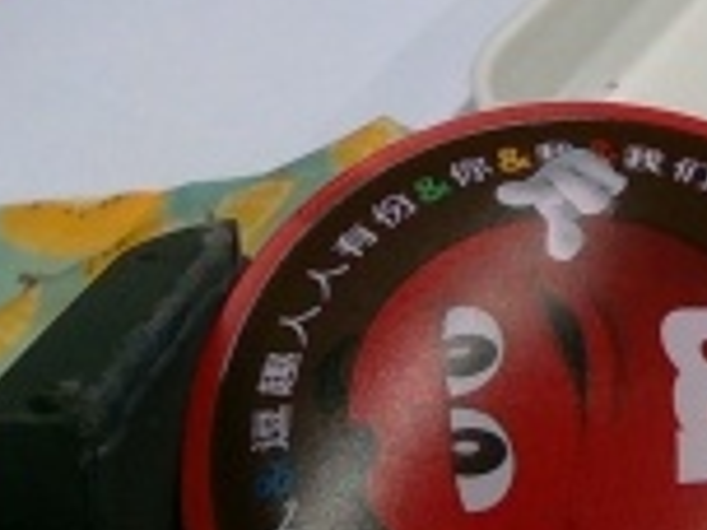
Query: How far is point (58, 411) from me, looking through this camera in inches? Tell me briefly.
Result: Point (58, 411) has a depth from the camera of 2.7 in.
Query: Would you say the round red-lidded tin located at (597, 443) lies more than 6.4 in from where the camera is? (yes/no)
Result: No
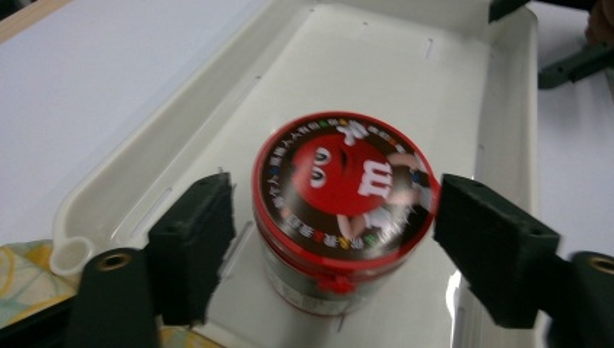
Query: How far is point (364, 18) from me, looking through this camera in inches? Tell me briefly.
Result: Point (364, 18) has a depth from the camera of 12.2 in.
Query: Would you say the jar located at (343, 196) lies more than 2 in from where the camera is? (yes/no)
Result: Yes
